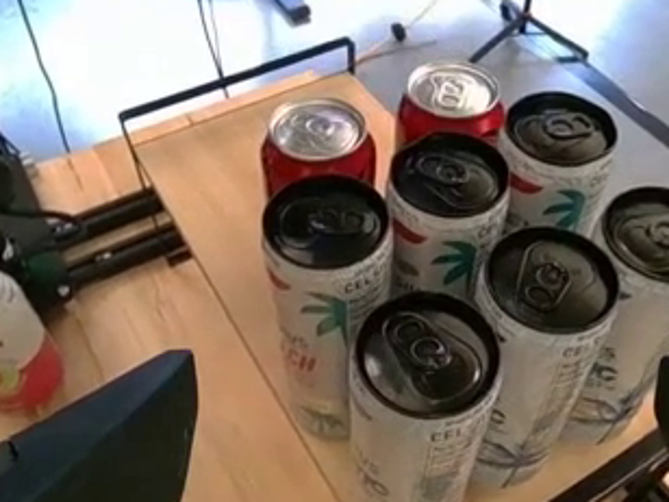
Q: For this image, determine the depth of point column 61, row 109. Use feet. Format: JSON
A: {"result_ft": 7.2}
Q: For this image, determine the depth of point column 190, row 57. Use feet. Format: JSON
A: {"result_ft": 7.8}
Q: For this image, determine the depth of point column 111, row 203. Use feet. Format: JSON
A: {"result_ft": 2.3}
Q: For this image, determine the depth of point column 81, row 33. Use feet. Format: JSON
A: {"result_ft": 8.1}
Q: For this image, determine the depth of point column 242, row 51. Use feet. Format: JSON
A: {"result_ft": 7.8}
Q: For this image, determine the depth of point column 644, row 94. Use feet. Format: JSON
A: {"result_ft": 7.2}
Q: Determine whether point column 387, row 74 is positioned at a distance of less than 10 ft from the camera. Format: JSON
A: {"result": true}
Q: Point column 61, row 109 is how far from point column 190, row 57, in feet? Format: JSON
A: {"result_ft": 1.4}
